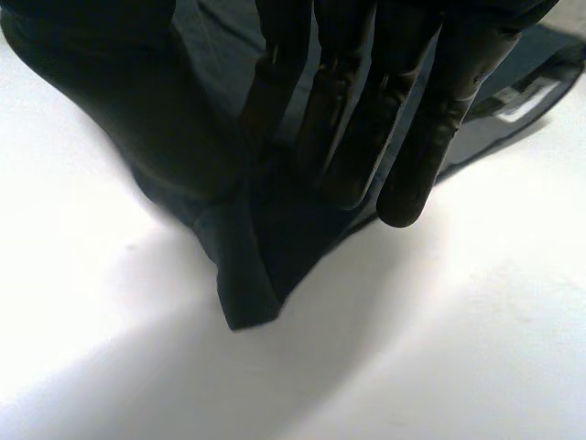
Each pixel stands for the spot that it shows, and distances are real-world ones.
The distance separating the spot at (x=433, y=336) and the spot at (x=441, y=335) is roughly 0.7 cm.
In the comparison between the spot at (x=102, y=358) and the spot at (x=511, y=242), the closer to the camera is the spot at (x=102, y=358).
The scene depth at the spot at (x=433, y=336) is 26.8 cm.
As the crow flies, the spot at (x=550, y=401) to the spot at (x=563, y=303) is 7.7 cm.
